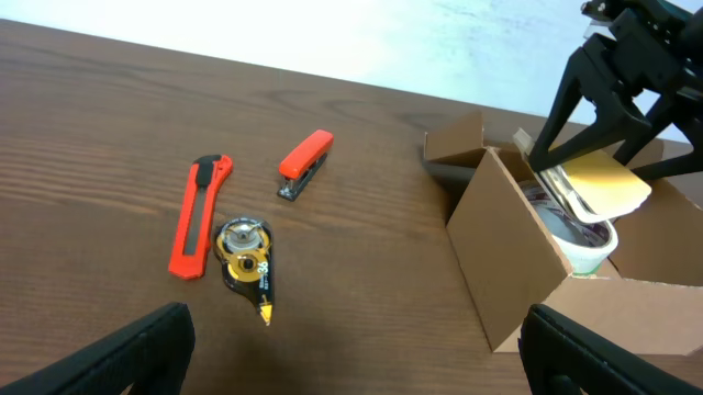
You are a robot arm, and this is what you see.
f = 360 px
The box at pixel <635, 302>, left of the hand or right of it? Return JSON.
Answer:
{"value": "right"}
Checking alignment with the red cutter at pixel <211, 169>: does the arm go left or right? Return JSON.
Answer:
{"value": "left"}
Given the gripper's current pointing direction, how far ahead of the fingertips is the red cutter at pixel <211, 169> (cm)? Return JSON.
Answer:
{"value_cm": 24.8}
